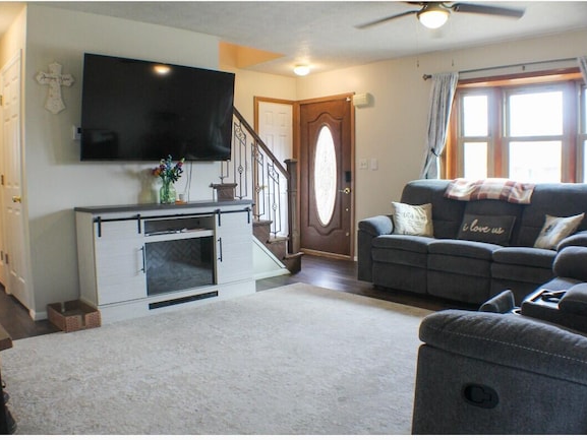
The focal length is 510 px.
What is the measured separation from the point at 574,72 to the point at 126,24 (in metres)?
3.90

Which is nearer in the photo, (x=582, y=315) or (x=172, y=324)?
(x=582, y=315)

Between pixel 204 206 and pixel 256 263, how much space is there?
1166mm

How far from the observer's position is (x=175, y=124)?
4343 mm

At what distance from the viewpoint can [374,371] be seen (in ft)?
9.16

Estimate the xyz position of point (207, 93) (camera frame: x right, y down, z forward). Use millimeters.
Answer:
(-766, -1117, 4513)

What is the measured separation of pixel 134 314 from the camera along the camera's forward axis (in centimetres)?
389

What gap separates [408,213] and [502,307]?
7.81 ft

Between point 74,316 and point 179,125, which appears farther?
point 179,125

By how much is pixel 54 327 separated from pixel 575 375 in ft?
11.1

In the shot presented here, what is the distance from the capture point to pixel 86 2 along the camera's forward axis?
12.2 feet

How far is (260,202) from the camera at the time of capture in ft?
21.1

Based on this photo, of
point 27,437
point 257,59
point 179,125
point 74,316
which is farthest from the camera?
point 257,59

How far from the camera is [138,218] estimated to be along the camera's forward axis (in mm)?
3884

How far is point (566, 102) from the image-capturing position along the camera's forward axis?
4742 mm

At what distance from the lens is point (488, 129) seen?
522 cm

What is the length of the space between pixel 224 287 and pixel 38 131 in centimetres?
192

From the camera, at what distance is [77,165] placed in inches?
158

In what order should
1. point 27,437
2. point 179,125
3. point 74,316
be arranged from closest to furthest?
point 27,437 < point 74,316 < point 179,125

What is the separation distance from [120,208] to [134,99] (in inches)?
36.4

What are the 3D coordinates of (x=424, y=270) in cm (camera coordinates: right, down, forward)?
(111, 43, 431)

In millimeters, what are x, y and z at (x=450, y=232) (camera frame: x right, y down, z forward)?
(1459, 114, 4767)
